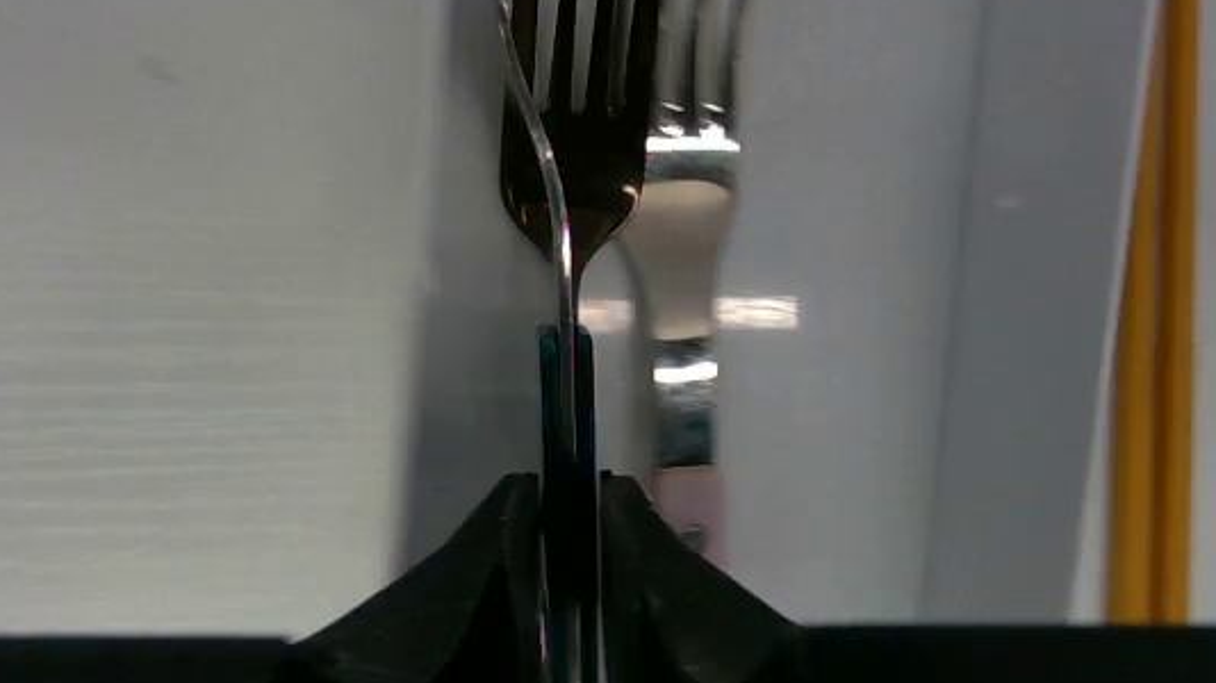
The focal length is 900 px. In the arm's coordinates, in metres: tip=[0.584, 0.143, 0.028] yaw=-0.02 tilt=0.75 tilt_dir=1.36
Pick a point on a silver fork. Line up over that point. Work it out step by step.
Silver fork: at (590, 167)
Where the gripper would land: (563, 493)
Error right in the picture ≈ 0.006 m
Error up in the picture ≈ 0.053 m
Picture right, in the arm's axes = (cos(yaw), sin(yaw)) = (cos(-0.02), sin(-0.02)) = (1.000, -0.020)
Picture up, in the arm's axes = (-sin(yaw), cos(yaw)) = (0.020, 1.000)
Move = error right × picture right + error up × picture up = 0.006 × (1.000, -0.020) + 0.053 × (0.020, 1.000) = (0.007, 0.053) m
New position = tip + move = (0.584, 0.143) + (0.007, 0.053) = (0.591, 0.196) m
Length of the move = √(0.007² + 0.053²) = 0.053 m
Lined up before moving (within 0.02 m)? 0.053 ≥ 0.02, so no
